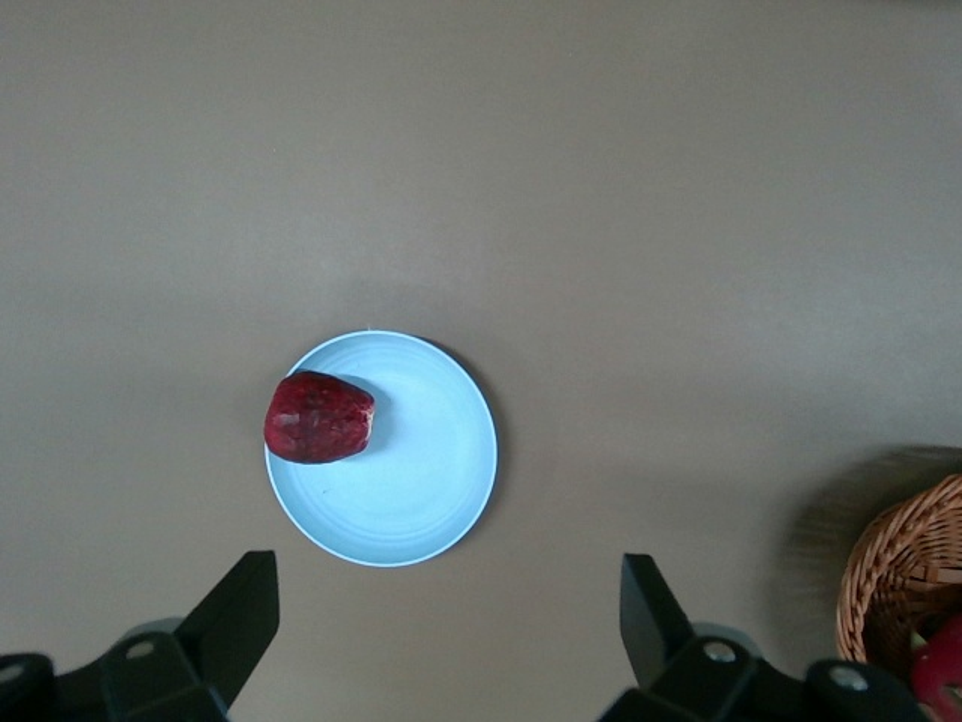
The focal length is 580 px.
depth at the dark red apple seen at [319, 420]	446 mm.
depth at the light blue plate seen at [393, 504]	504 mm.
grip width for the dark red apple seen at [319, 420]	79 mm.
